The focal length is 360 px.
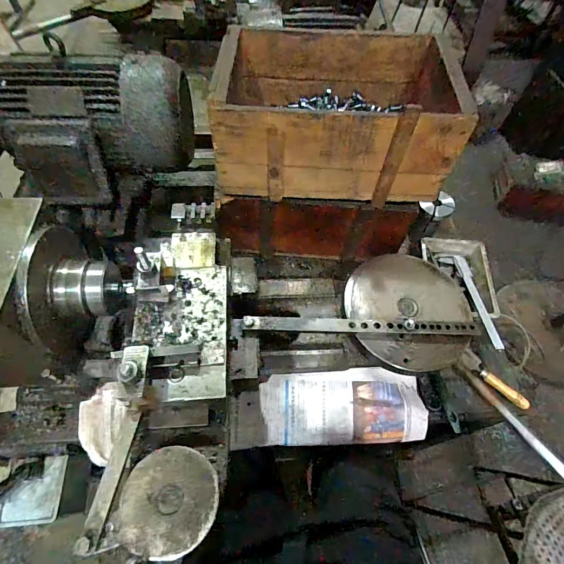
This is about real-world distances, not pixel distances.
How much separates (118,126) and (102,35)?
890 mm

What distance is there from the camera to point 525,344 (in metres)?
1.314

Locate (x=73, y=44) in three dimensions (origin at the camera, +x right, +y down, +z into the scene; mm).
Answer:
(-674, -766, 1163)

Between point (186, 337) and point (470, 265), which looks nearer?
point (186, 337)

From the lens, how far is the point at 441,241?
0.750 meters

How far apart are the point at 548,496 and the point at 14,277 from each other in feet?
2.712

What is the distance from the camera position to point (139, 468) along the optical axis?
385 millimetres

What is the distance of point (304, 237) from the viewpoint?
72.8 cm

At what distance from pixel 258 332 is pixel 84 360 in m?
0.239

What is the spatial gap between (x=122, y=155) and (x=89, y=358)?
1.099 feet

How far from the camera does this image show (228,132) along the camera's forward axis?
493mm

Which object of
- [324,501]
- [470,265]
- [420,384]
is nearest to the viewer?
[324,501]

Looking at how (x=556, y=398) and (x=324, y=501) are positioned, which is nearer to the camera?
(x=324, y=501)

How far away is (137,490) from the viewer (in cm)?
37.5

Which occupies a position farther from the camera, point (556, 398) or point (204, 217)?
point (556, 398)

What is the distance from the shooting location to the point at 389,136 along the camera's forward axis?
0.490 metres

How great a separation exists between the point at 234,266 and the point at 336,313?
17.7 cm

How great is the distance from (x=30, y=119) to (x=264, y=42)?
1.250ft

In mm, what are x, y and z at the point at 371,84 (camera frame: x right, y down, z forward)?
(164, -361, 659)

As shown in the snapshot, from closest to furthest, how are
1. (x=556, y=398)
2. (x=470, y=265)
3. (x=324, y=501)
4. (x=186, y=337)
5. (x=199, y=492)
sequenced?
(x=199, y=492) → (x=186, y=337) → (x=324, y=501) → (x=470, y=265) → (x=556, y=398)

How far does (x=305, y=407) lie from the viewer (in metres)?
0.570

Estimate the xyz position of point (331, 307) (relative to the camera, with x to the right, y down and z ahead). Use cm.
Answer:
(7.9, 4.1, 57.5)

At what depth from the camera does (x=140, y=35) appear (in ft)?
3.574
